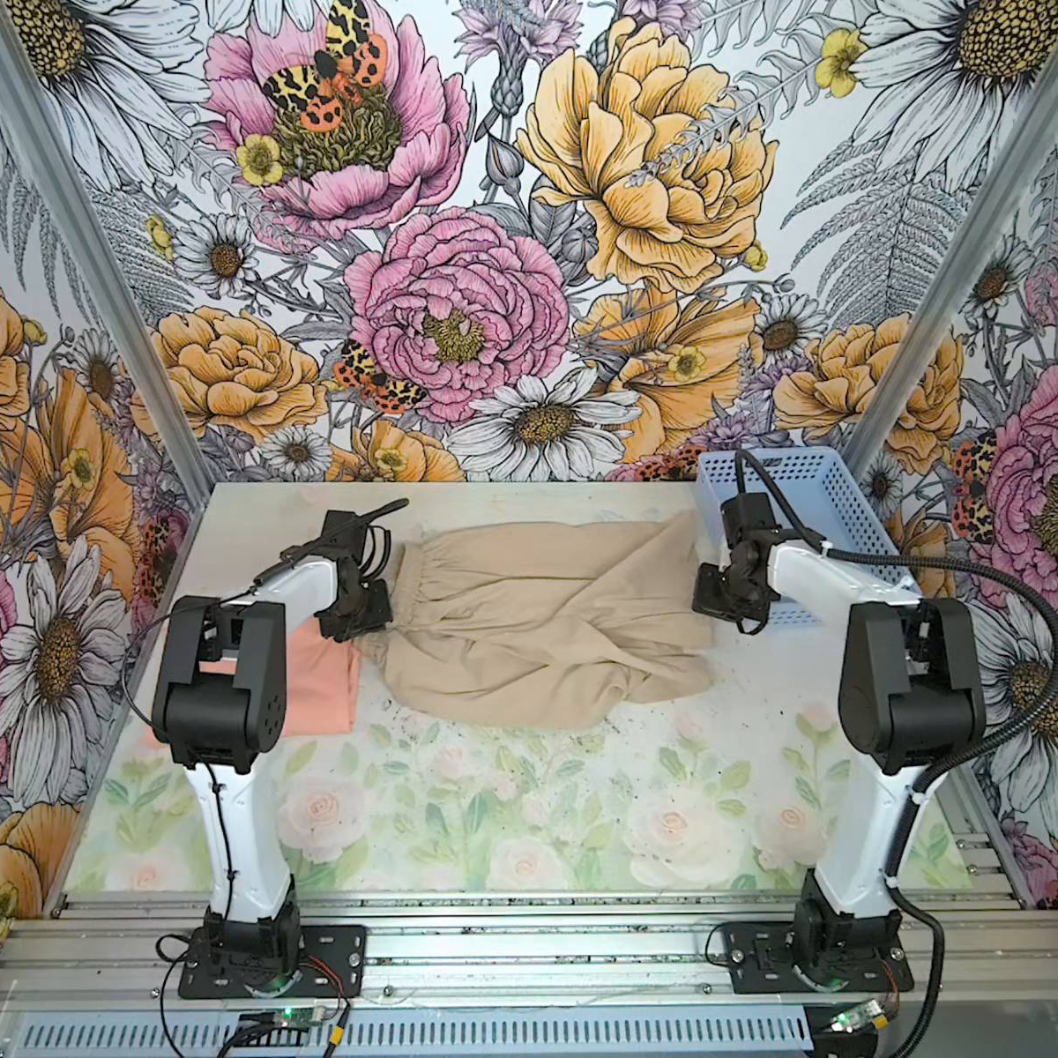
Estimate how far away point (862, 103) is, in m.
0.810
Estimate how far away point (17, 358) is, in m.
0.792
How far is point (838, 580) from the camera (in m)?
0.637
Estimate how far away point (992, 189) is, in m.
0.857
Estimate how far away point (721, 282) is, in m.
0.987
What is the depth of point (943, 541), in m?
1.006
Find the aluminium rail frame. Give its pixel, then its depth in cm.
(56, 949), 80.7 cm
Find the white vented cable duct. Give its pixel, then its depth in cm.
(418, 1034), 71.8 cm
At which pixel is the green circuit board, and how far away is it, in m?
(297, 1016), 0.721 m
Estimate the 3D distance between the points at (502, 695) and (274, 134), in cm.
78.2
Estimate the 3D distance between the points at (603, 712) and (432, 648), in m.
0.261
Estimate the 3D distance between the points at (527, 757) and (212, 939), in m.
0.421
